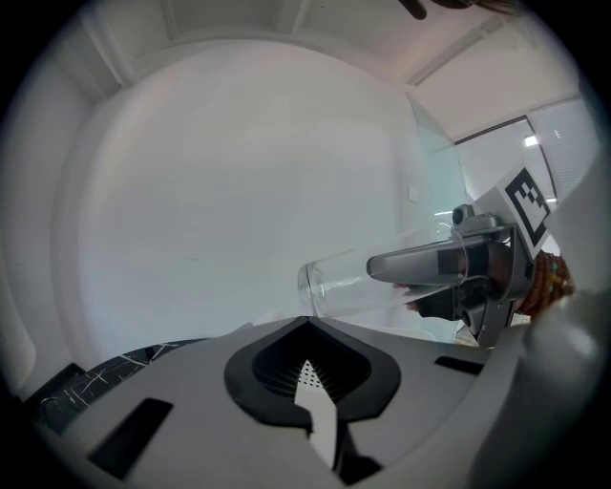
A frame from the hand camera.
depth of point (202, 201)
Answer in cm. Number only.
43.7
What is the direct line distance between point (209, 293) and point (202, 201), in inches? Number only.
12.8
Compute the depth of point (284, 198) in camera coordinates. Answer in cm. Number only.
51.6
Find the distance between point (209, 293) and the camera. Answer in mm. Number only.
444
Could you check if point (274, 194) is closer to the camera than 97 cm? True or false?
true
